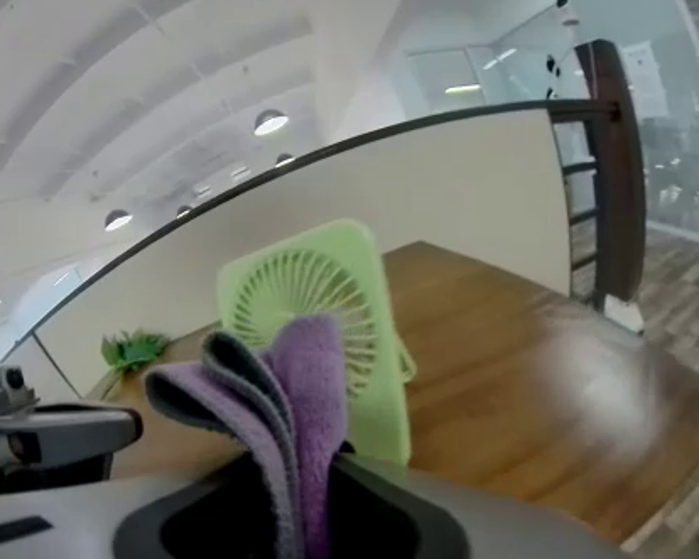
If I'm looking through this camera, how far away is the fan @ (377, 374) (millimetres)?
Around 133mm
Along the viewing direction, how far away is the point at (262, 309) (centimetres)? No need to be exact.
Around 15cm
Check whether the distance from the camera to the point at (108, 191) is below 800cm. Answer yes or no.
Yes
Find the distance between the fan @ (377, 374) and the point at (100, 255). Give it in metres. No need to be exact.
Around 6.61m
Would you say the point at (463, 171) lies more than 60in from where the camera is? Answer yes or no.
No
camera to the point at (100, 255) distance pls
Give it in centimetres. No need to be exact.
Around 399cm
